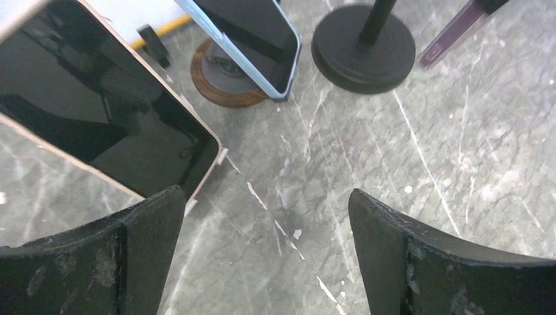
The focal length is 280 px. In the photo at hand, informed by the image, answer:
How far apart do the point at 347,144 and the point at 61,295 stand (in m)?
0.245

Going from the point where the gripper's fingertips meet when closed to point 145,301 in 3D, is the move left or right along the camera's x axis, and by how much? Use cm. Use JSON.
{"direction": "left", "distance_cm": 4.4}

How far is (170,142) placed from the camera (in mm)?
208

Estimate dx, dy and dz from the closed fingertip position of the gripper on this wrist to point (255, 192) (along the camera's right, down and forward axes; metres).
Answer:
(-0.014, 0.012, 0.105)

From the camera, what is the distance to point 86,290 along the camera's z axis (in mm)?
73

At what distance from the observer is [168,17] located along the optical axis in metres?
0.278

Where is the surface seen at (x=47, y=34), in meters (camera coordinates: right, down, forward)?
(-0.117, -0.063, 0.142)

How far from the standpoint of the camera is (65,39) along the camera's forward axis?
14.8cm

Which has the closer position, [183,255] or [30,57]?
[30,57]

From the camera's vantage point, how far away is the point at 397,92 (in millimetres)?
299

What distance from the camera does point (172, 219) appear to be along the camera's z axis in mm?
132

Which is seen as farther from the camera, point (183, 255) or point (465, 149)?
point (465, 149)

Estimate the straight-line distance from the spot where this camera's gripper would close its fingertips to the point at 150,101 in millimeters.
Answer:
106

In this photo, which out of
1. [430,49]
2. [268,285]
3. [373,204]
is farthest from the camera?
[268,285]

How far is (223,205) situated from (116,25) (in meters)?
0.193

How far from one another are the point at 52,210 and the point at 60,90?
14.3 centimetres

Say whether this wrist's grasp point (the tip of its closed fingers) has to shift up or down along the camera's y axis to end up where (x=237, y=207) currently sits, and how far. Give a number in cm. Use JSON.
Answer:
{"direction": "down", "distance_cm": 2.5}

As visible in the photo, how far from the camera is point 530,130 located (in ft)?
0.954

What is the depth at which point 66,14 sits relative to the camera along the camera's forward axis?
0.481 feet

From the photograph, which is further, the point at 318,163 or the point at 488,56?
the point at 488,56

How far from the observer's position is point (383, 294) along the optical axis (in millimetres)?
100

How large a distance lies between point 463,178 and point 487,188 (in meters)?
0.023

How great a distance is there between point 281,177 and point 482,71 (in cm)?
25.8

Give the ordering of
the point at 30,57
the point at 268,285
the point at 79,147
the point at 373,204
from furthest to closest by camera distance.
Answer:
the point at 268,285 → the point at 79,147 → the point at 30,57 → the point at 373,204

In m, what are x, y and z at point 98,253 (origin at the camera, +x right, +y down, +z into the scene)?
(-0.050, 0.026, 0.078)

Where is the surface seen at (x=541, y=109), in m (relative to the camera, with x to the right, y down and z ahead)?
(0.283, -0.053, 0.300)

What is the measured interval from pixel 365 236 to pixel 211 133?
0.158 metres
